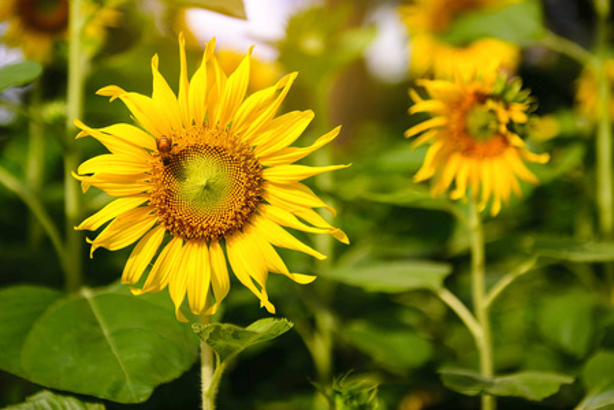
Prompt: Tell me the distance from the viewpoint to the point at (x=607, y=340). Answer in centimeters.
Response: Roughly 72.5 cm from the viewpoint.

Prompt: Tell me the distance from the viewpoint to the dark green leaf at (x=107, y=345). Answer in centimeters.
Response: Roughly 56.6 cm from the viewpoint.

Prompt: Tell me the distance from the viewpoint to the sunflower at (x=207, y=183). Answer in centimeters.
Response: Roughly 53.8 cm from the viewpoint.

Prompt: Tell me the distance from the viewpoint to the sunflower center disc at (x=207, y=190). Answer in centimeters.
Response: Roughly 54.1 cm from the viewpoint.

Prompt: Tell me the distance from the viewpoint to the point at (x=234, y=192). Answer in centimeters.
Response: Roughly 53.8 cm from the viewpoint.

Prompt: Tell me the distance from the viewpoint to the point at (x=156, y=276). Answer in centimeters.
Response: Roughly 52.4 cm from the viewpoint.

